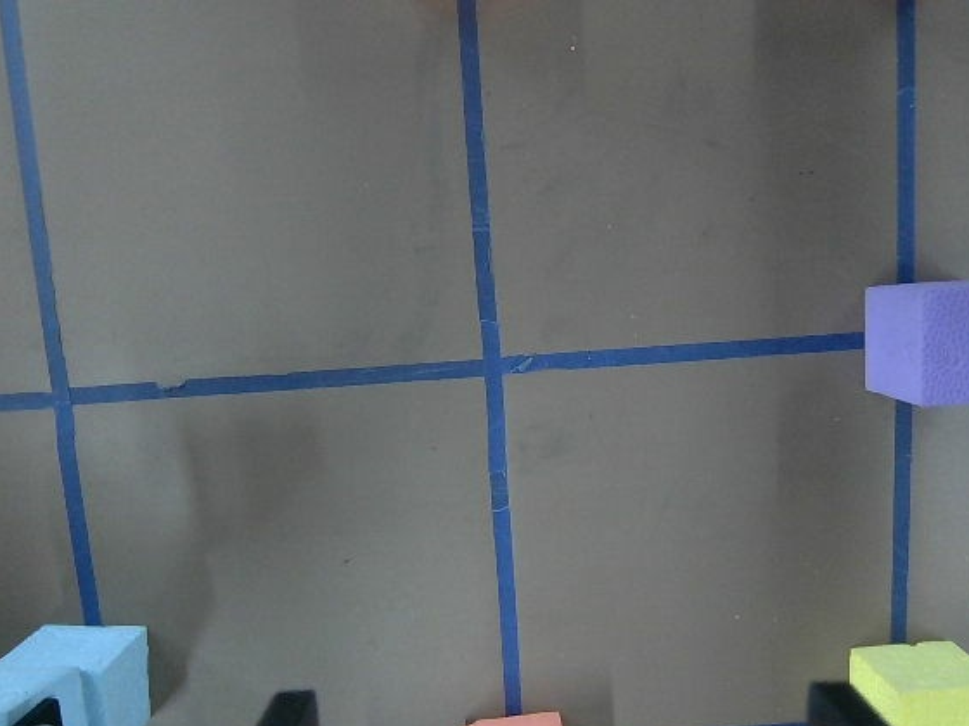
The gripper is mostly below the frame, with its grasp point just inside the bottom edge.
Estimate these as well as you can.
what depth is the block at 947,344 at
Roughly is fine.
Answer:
400 millimeters.
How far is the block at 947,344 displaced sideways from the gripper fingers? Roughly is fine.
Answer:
211 millimeters right.
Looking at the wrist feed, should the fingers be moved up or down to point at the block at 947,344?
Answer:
Up.
